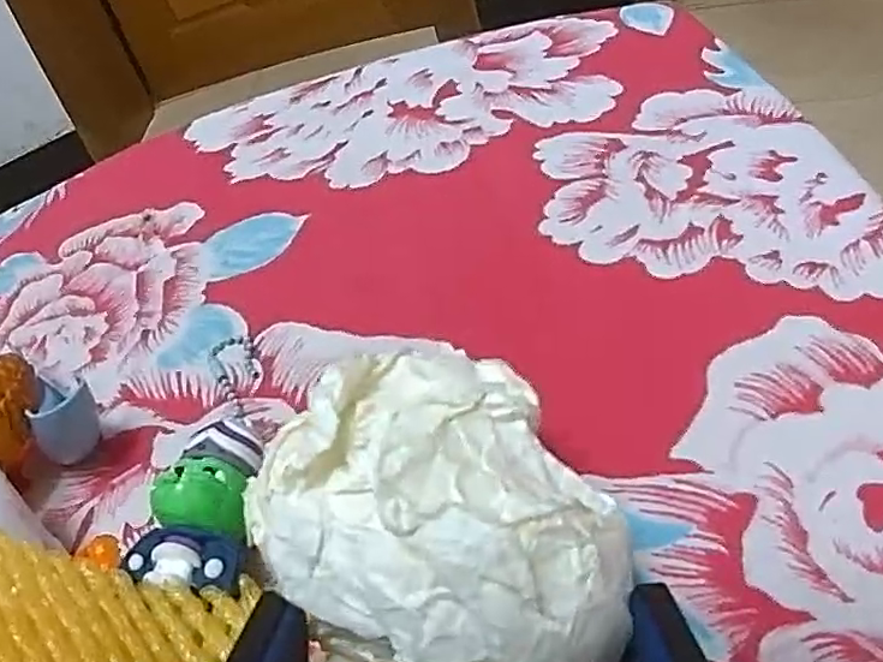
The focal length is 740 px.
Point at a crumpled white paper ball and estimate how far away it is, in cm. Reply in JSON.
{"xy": [445, 547], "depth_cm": 9.7}
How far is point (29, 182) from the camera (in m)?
1.621
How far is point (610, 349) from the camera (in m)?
0.169
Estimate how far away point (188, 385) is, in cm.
19.6
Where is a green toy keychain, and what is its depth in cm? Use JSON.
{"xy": [204, 499], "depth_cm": 14.5}
